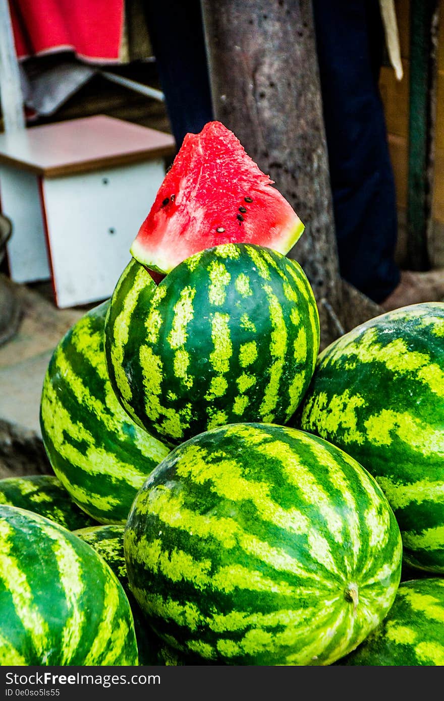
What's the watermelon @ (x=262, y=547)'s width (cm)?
26.1 cm
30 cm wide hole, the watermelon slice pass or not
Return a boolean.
true
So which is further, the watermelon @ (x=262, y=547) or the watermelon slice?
the watermelon slice
